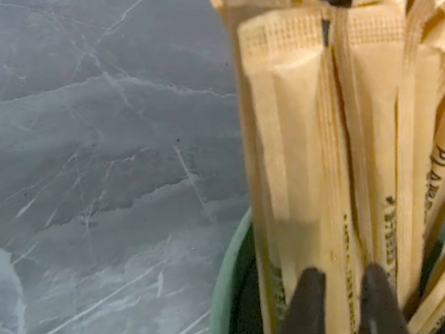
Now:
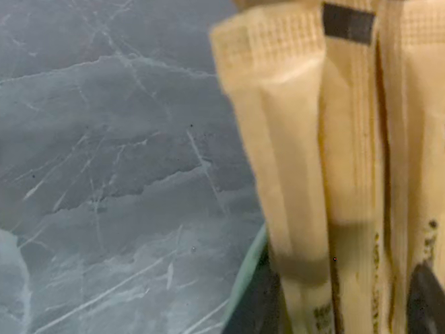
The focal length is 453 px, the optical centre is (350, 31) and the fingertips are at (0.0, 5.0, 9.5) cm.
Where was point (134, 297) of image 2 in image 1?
[126, 306]
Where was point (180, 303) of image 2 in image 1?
[171, 309]
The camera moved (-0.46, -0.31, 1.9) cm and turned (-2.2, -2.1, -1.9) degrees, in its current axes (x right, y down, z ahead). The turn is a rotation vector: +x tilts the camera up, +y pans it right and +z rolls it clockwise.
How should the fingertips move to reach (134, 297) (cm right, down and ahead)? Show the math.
Same point in image 1: (126, 306)
Lens distortion: small
Without the rotation = (126, 306) rotated by (2.2, 2.1, 1.9) degrees = (143, 271)
Disparity in y = 271 - 297 = -26 px
Pixels from centre = 271 - 31 = 240 px
Depth = (focal length * move down - pixels from centre * move ahead) / disparity = (453 * (-0.31) - 240 * 1.9) / (-26) = (-140.43 - 456) / (-26) = -596.43 / (-26) = 22.9 cm
Right of the camera: about -10.9 cm
Down from the camera: about 12.6 cm
Offset = (right, down, depth) - fingertips = (-10.9, 12.6, 22.9) - (0.0, 5.0, 9.5) = (-10.9, 7.6, 13.4) cm
If I closed now, would that point be between the fingertips? no
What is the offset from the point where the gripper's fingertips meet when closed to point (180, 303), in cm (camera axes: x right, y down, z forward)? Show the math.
Same point in image 1: (171, 309)
Lens distortion: small
Without the rotation = (171, 309) rotated by (2.2, 2.1, 1.9) degrees = (185, 276)
Disparity in y = 276 - 303 = -27 px
Pixels from centre = 276 - 31 = 245 px
Depth = (focal length * move down - pixels from centre * move ahead) / disparity = (453 * (-0.31) - 245 * 1.9) / (-27) = (-140.43 - 465.5) / (-27) = -605.93 / (-27) = 22.4 cm
Right of the camera: about -8.4 cm
Down from the camera: about 12.6 cm
Offset = (right, down, depth) - fingertips = (-8.4, 12.6, 22.4) - (0.0, 5.0, 9.5) = (-8.4, 7.6, 12.9) cm
If I closed now, would that point be between the fingertips? no
